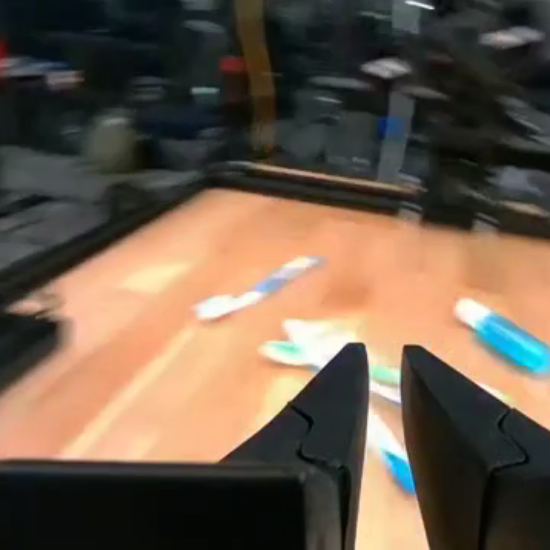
Question: For the shortest reach from an image edge to the blue bottle at 503,335, should the arm enter from the right or left edge?
Answer: right

Question: Say someone nudges the white cap at 472,311 straight toward the middle of the picture. Would it slide right or left?
Answer: left

